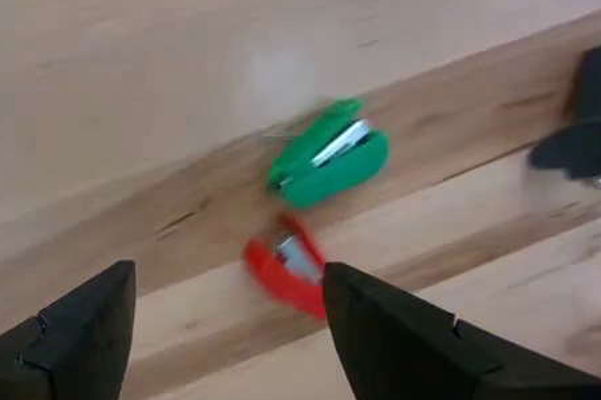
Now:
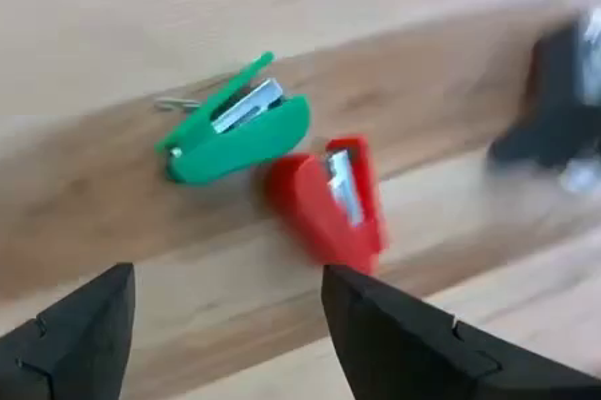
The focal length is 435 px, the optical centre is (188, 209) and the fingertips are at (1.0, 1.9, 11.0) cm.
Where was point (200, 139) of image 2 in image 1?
[303, 172]
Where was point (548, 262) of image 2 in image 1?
[569, 241]
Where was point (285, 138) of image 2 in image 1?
[368, 167]
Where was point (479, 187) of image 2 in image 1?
[517, 185]
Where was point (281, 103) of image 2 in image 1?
[367, 140]
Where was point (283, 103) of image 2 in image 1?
[368, 140]
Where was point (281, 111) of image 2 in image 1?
[367, 147]
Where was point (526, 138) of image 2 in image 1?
[561, 150]
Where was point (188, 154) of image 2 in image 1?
[293, 185]
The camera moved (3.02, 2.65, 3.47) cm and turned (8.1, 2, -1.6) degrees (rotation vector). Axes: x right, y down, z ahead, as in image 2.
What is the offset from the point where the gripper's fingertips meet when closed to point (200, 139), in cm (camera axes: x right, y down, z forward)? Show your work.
In image 1: (303, 172)
Lens distortion: small
Without the rotation = (303, 172) rotated by (-8.1, -2, 1.6) degrees = (287, 237)
Disparity in y = 237 − 139 = 98 px
Pixels from centre = 237 − 209 = 28 px
Depth = (focal length × move down − pixels from centre × move ahead) / disparity = (435 × 2.65 − 28 × 3.47) / 98 = (1152.75 − 97.16) / 98 = 1055.59 / 98 = 10.8 cm
Right of the camera = (x − centre x) × depth / focal length = (200 − 188) × 10.8 / 435 = 0.3 cm
Down from the camera = (y − centre y) × depth / focal length = (139 − 209) × 10.8 / 435 = -1.7 cm
From the fingertips = (right, down, depth) − fingertips = (0.3, -1.7, 10.8) − (1.0, 1.9, 11.0) = (-0.7, -3.6, -0.2) cm
Between the fingers? no
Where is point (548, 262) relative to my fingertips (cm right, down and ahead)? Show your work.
In image 1: (569, 241)
Lens distortion: small
Without the rotation = (569, 241) rotated by (-8.1, -2, 1.6) degrees = (549, 312)
Disparity in y = 312 − 262 = 50 px
Pixels from centre = 312 − 209 = 103 px
Depth = (focal length × move down − pixels from centre × move ahead) / disparity = (435 × 2.65 − 103 × 3.47) / 50 = (1152.75 − 357.41) / 50 = 795.34 / 50 = 15.9 cm
Right of the camera ≈ 13.3 cm
Down from the camera ≈ 2.0 cm
From the fingertips = (right, down, depth) − fingertips = (13.3, 2.0, 15.9) − (1.0, 1.9, 11.0) = (12.3, 0.1, 4.9) cm
Between the fingers? no
